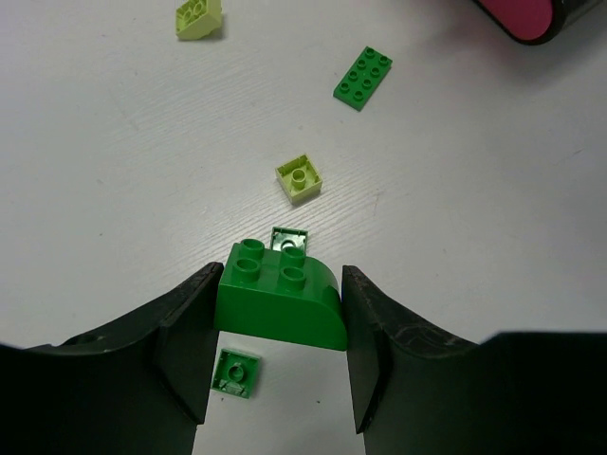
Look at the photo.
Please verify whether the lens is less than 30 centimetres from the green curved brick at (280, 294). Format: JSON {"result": true}
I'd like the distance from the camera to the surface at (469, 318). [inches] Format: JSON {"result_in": 13}
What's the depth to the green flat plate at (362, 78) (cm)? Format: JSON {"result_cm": 37}
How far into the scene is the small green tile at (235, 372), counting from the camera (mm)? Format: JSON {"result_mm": 304}
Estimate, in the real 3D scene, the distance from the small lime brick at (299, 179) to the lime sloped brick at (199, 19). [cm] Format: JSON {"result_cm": 19}
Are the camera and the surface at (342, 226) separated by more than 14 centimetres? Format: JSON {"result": true}
